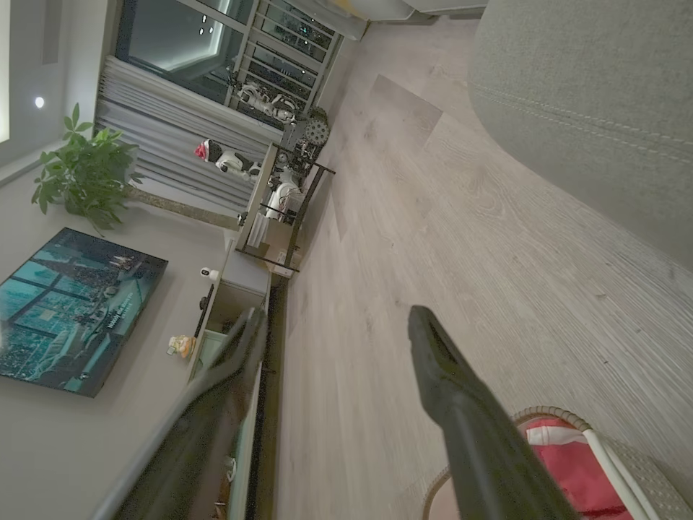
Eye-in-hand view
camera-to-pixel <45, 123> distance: 3.12 metres.
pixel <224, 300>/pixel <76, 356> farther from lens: Pixel <224, 300>.
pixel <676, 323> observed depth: 0.44 metres.
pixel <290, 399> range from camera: 1.79 metres.
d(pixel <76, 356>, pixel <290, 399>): 1.14 metres.
